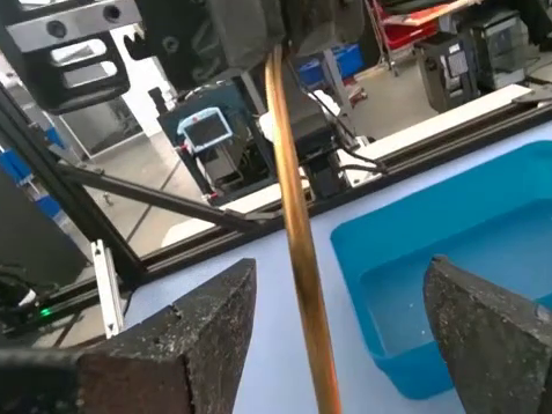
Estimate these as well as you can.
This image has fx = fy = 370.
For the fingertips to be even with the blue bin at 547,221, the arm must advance 10.0 in.
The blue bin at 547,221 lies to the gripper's right.
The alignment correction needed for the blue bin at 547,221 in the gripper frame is 9.5 in right and 3.5 in down.
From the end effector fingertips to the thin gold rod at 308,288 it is 0.6 in.
